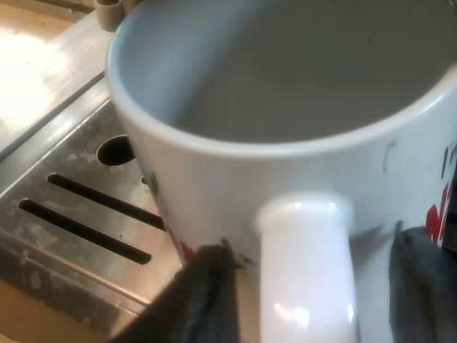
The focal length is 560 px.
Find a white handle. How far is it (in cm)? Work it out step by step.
Location: (308, 300)
Edge pixels: (260, 288), (353, 283)
Size in pixels = sqrt((353 - 260)**2 + (288 - 283)**2) = 93 px
Real size ~ 1.6 cm
Distance from the camera = focal length * real size / size in pixels = 560 * 1.6 / 93 = 9.6 cm
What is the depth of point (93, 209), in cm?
21.8
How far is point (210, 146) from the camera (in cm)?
10.1
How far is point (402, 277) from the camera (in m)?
0.120
